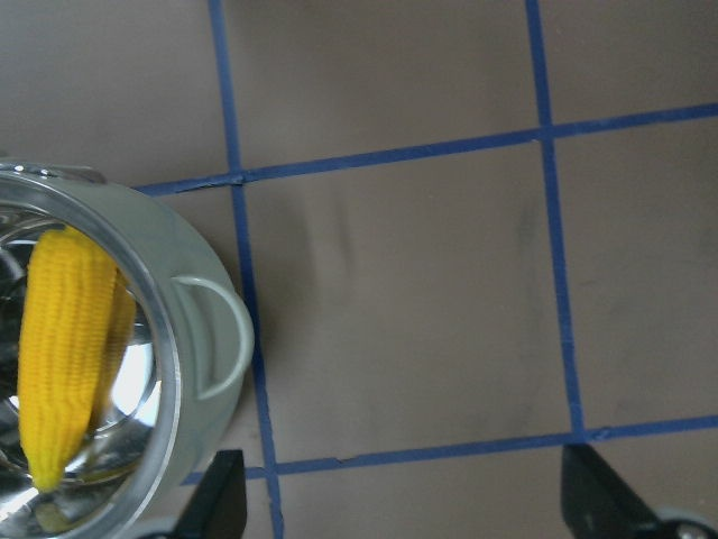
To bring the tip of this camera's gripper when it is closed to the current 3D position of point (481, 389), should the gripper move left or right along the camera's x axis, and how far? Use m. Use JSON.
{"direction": "right", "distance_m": 0.083}

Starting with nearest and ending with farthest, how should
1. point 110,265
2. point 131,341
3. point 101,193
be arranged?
point 101,193 < point 110,265 < point 131,341

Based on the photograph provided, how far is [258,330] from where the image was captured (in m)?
0.416

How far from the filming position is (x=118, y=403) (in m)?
0.385

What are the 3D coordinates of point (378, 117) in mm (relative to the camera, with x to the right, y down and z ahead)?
(14, -119, 402)

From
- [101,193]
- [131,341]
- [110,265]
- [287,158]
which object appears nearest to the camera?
[101,193]

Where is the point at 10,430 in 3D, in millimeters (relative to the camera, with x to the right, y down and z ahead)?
(-261, 119, 386)

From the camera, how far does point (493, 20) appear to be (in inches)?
15.49

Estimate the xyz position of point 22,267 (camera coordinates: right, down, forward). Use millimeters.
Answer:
(-246, -3, 378)

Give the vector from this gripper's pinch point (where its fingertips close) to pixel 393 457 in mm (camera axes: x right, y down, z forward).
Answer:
(14, 91, 255)

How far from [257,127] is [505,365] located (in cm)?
26.9

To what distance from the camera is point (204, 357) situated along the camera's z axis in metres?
0.300

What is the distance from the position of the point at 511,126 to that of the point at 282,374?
263 millimetres

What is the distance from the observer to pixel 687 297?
0.395m

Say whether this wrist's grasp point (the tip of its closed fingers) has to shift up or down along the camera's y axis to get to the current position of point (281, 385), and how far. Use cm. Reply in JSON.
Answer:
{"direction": "down", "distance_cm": 3.4}

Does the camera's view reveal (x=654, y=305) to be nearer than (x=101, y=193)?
No

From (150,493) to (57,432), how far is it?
0.096 m

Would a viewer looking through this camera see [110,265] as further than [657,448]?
No

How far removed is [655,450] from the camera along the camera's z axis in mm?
403

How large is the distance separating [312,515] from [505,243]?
0.877 feet

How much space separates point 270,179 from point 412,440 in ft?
0.772

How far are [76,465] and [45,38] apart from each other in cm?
33.0

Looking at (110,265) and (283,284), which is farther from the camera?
(283,284)

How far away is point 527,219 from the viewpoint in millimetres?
399

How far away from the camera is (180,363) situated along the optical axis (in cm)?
28.2

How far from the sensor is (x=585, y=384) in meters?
0.403

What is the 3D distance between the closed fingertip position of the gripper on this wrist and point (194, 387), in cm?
16.9
